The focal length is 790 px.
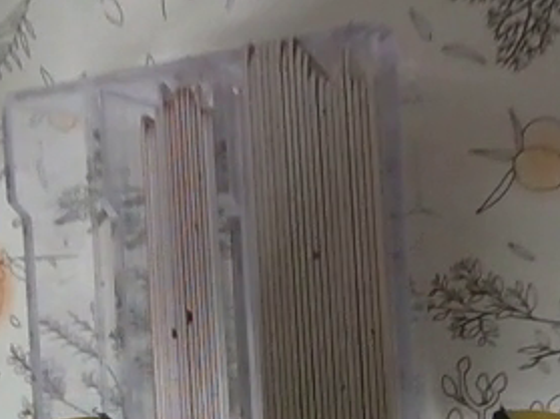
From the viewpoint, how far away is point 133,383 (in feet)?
0.715

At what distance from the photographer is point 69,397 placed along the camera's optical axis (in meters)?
0.231

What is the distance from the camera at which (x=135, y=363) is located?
218 millimetres

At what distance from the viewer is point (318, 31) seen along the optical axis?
0.182 meters

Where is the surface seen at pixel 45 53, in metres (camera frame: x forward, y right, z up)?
(0.227, -0.068, 0.046)

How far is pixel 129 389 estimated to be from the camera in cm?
21.9

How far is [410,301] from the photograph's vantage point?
0.176 meters

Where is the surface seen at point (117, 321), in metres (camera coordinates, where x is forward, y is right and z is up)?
(0.220, -0.045, -0.031)

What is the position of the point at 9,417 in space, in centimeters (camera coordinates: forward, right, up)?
(24.5, -8.2, -6.3)

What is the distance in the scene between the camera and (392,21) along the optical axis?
0.173 metres

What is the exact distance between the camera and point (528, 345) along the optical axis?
0.537 feet

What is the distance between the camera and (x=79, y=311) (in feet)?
0.745
